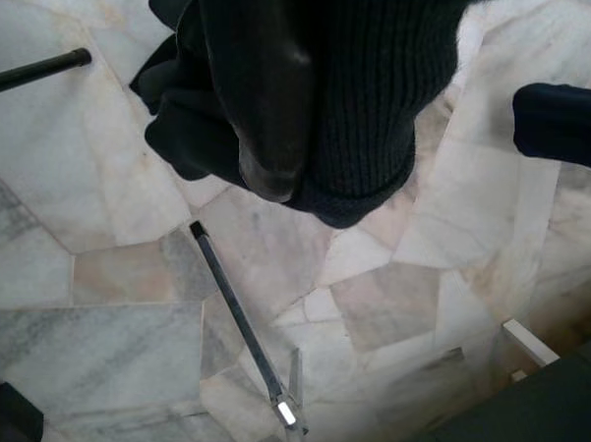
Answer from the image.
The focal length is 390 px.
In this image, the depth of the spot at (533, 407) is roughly 80.5 centimeters.
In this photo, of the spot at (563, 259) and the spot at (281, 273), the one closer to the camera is the spot at (281, 273).
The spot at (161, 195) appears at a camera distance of 70.2 centimeters.
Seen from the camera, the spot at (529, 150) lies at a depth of 77.8 centimeters.
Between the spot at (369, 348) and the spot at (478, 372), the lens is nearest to the spot at (369, 348).
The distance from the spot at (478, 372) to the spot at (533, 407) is 36.8 centimeters.
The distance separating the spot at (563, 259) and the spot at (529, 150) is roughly 45.3 centimeters.
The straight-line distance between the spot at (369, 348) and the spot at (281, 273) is 34.0 centimeters.
